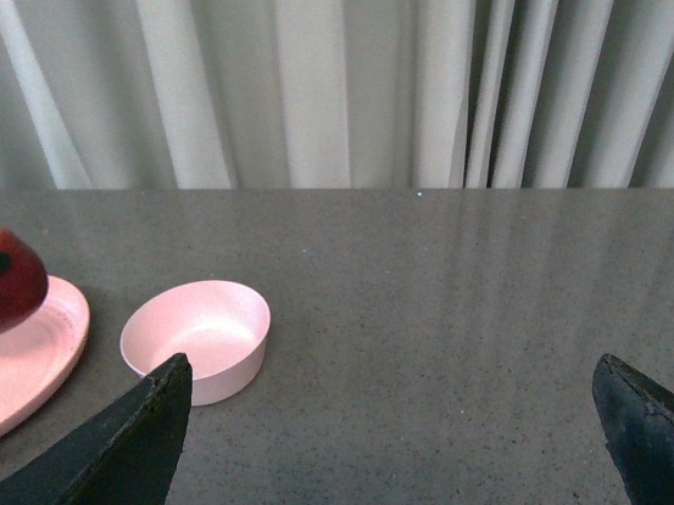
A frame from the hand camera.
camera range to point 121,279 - 54 centimetres
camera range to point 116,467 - 7 centimetres
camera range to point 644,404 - 8 centimetres
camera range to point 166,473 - 9 centimetres
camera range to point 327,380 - 40 centimetres
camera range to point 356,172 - 71 centimetres
